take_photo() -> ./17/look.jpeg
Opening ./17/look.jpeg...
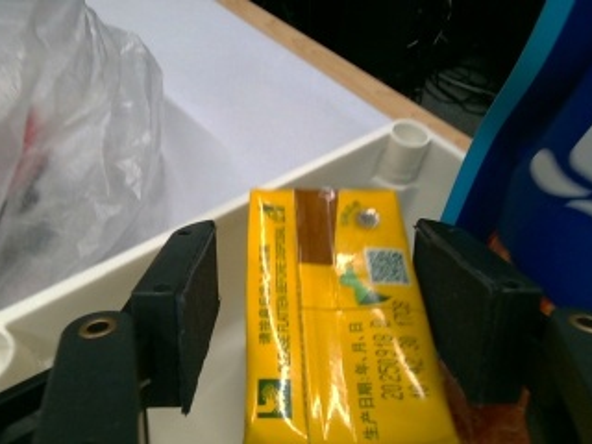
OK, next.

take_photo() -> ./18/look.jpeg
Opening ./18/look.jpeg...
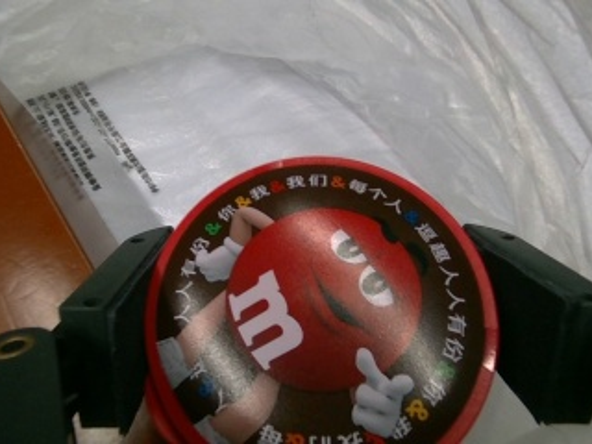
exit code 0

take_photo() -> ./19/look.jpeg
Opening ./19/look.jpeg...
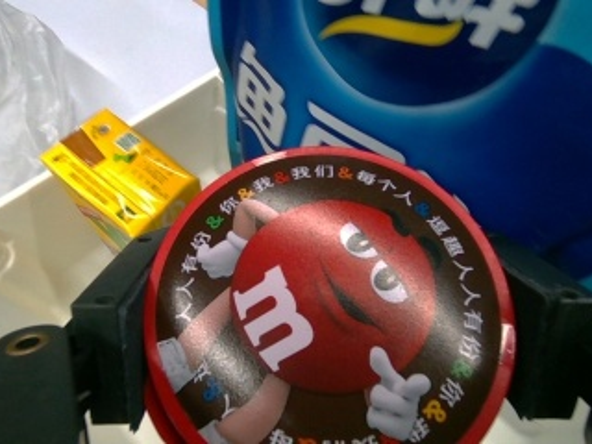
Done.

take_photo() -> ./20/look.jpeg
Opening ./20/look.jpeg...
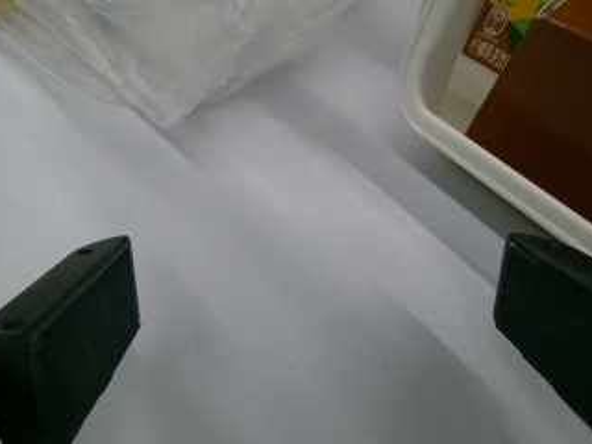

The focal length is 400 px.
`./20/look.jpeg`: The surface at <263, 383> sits 10.1 centimeters from the camera.
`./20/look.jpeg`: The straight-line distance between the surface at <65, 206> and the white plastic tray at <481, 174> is 12.8 centimeters.
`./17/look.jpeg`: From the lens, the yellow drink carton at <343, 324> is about 8.0 centimeters away.
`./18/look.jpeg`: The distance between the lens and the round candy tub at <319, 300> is 7.4 centimeters.
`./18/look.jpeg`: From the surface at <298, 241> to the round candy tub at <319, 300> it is 1.2 centimeters.
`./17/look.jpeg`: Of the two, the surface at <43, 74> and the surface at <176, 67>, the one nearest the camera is the surface at <43, 74>.
